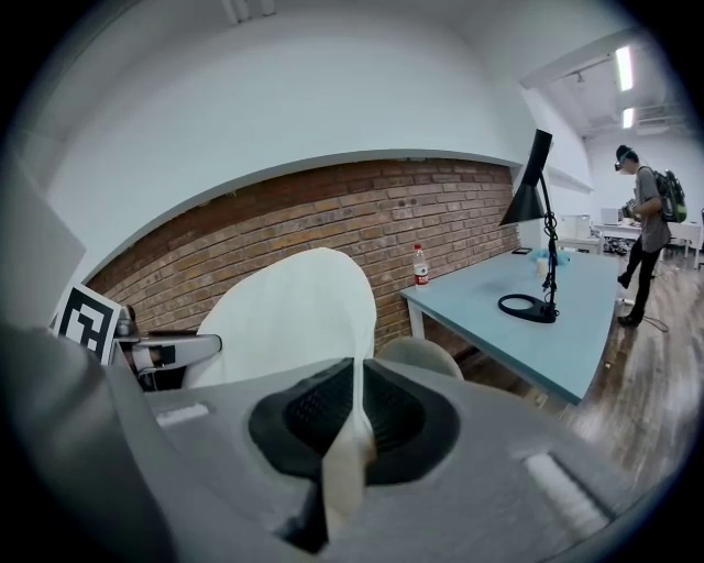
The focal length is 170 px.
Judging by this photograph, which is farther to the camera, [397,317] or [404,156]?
[397,317]

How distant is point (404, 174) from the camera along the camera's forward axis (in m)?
0.758

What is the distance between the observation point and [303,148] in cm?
52.5

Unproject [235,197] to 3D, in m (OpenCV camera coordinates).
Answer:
(-0.533, -0.359, 0.610)

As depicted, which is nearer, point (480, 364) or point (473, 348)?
point (480, 364)

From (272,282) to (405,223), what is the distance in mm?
758

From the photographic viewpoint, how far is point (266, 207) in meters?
0.652

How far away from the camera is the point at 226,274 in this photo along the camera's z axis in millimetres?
660

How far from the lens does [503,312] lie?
0.434m

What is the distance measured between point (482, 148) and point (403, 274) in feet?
3.010

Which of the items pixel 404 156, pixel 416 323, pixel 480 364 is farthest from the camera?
pixel 480 364

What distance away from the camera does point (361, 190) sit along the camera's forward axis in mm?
730

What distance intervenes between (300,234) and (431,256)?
0.694 metres

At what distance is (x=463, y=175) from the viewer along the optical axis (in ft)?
2.738

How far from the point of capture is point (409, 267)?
0.854 metres

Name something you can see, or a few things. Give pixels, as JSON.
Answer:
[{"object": "cushion", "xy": [320, 320]}]

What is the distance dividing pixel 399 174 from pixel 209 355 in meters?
0.956

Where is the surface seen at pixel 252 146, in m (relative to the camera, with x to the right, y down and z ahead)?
(-0.393, -0.502, 0.480)
